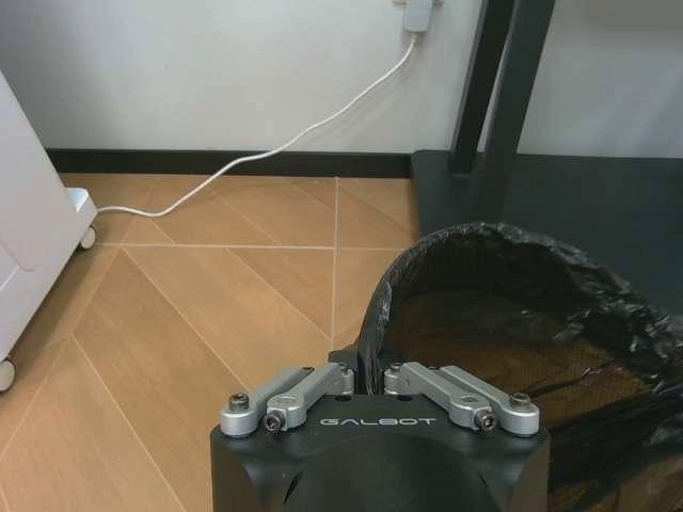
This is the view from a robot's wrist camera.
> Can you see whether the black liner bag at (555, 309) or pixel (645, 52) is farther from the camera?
Pixel (645, 52)
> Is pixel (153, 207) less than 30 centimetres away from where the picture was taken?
No
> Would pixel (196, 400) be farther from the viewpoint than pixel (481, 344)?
Yes
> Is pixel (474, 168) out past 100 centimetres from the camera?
No
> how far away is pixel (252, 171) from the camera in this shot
94.1 centimetres
